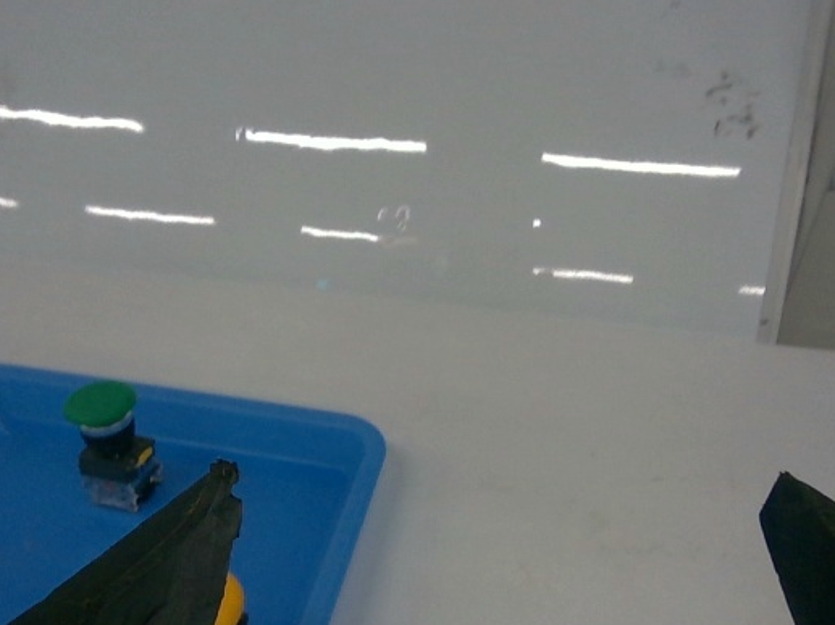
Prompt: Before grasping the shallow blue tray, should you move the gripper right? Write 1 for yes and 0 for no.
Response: 0

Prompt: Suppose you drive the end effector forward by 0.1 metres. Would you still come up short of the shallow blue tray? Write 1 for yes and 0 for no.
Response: 1

